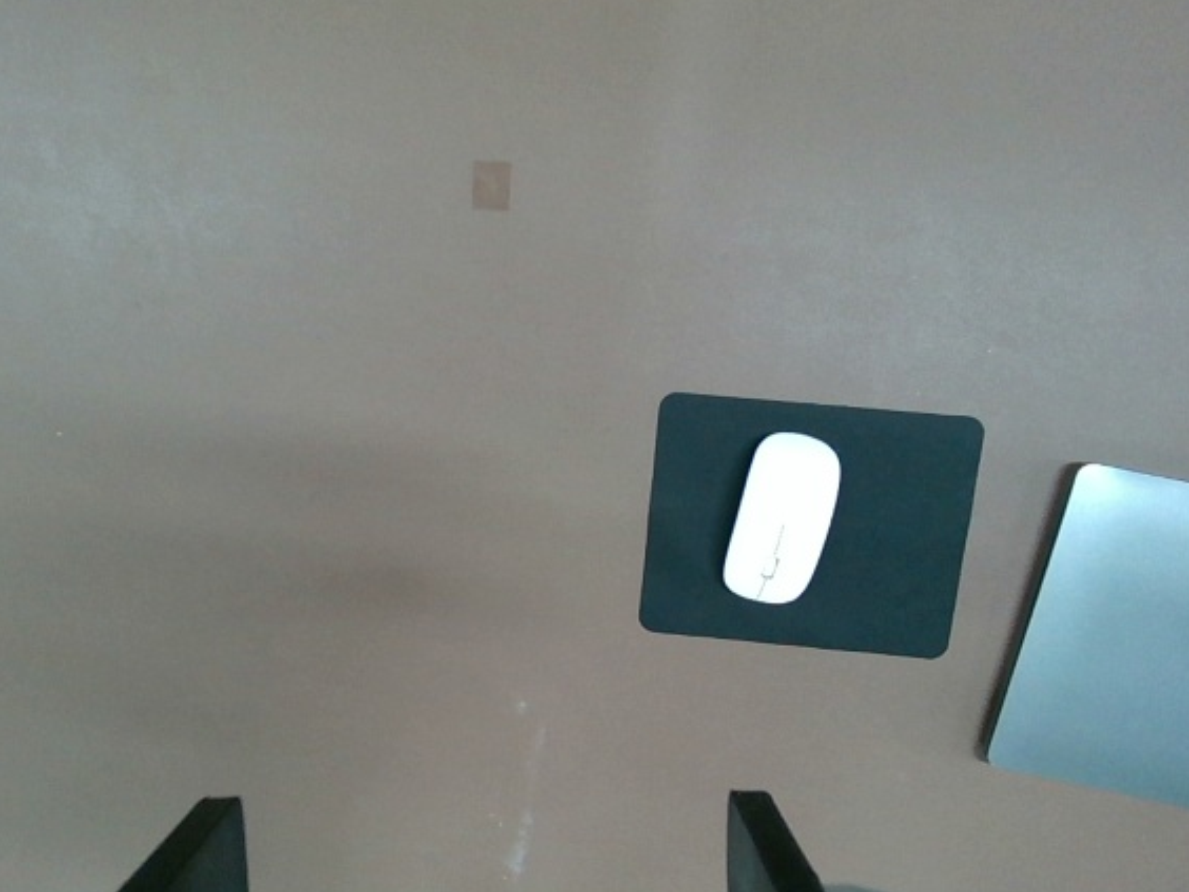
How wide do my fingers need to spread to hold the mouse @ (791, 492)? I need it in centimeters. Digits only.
5.8
